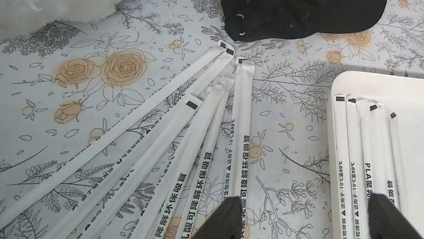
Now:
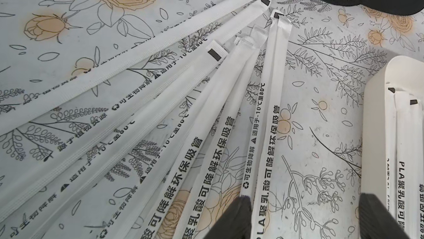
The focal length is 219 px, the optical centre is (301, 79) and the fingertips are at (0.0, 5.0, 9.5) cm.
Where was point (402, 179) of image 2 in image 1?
[369, 179]
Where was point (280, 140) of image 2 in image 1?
[253, 164]
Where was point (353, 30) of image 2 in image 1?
[312, 56]
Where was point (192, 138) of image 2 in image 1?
[178, 175]
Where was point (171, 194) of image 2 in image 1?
[165, 221]
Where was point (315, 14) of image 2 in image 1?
[276, 51]
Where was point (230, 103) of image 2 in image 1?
[207, 141]
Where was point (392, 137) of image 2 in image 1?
[356, 142]
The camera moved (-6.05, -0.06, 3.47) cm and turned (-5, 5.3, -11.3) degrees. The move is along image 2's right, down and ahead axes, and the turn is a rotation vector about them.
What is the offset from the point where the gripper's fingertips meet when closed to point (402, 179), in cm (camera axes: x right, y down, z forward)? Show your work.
Match in image 1: (369, 179)
Lens distortion: small
Corrected for the turn = (369, 179) rotated by (5, -5.3, 11.3) degrees = (328, 164)
Disparity in x = 328 - 402 = -74 px
Pixels from centre = 328 - 301 = 27 px
Depth = (focal length * move right - pixels from centre * move ahead) / disparity = (219 * (-6.05) - 27 * 3.47) / (-74) = (-1324.95 - 93.69) / (-74) = -1418.64 / (-74) = 19.2 cm
Right of the camera ≈ 8.8 cm
Down from the camera ≈ 8.2 cm
From the fingertips = (right, down, depth) - fingertips = (8.8, 8.2, 19.2) - (0.0, 5.0, 9.5) = (8.8, 3.2, 9.7) cm
Between the fingers? no
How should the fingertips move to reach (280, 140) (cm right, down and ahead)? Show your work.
Match in image 1: (253, 164)
Lens distortion: small
Corrected for the turn = (253, 164) rotated by (5, -5.3, 11.3) degrees = (219, 132)
Disparity in x = 219 - 280 = -61 px
Pixels from centre = 219 - 301 = -82 px
Depth = (focal length * move right - pixels from centre * move ahead) / disparity = (219 * (-6.05) - (-82) * 3.47) / (-61) = (-1324.95 - (-284.54)) / (-61) = -1040.41 / (-61) = 17.1 cm
Right of the camera ≈ -1.6 cm
Down from the camera ≈ 4.4 cm
From the fingertips = (right, down, depth) - fingertips = (-1.6, 4.4, 17.1) - (0.0, 5.0, 9.5) = (-1.6, -0.6, 7.6) cm
Between the fingers? no
